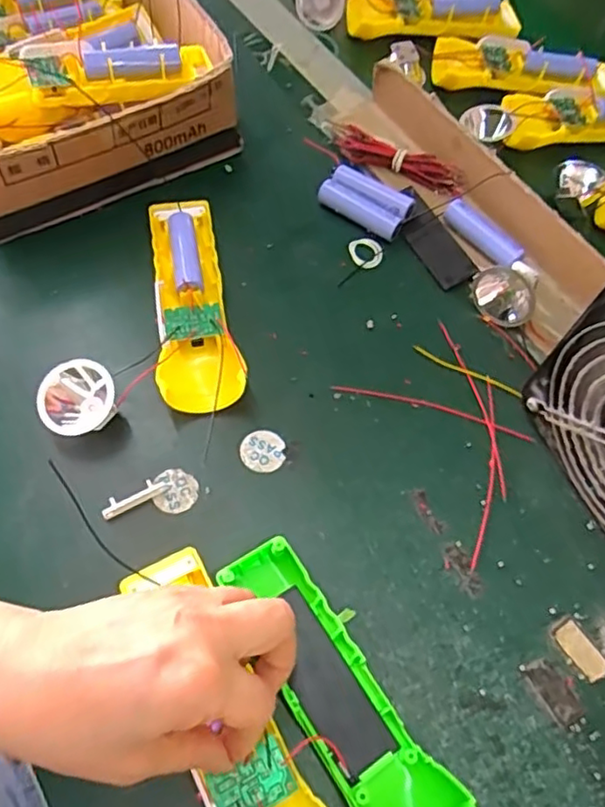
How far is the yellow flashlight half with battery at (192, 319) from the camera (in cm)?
40.8
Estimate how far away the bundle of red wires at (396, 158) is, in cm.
48.0
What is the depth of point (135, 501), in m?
0.35
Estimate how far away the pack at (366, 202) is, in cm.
46.3
